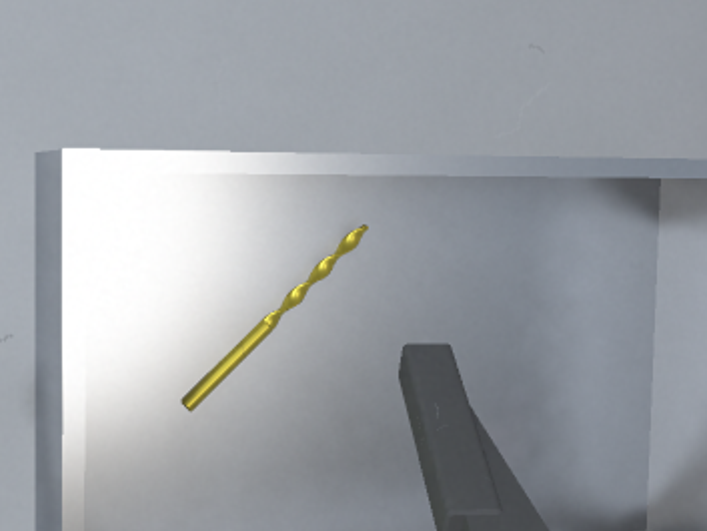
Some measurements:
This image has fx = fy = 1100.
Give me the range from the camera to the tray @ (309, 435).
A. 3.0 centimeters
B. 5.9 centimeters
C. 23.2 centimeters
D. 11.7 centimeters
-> C
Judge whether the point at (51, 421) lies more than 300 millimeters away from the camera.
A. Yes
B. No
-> B
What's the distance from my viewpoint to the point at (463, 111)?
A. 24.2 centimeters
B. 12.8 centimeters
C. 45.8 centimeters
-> A
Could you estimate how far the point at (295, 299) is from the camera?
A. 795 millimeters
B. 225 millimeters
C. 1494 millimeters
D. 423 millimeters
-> B
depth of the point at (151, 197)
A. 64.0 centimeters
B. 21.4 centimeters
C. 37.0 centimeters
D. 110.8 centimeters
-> B
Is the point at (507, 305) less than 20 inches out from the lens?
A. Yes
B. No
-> A
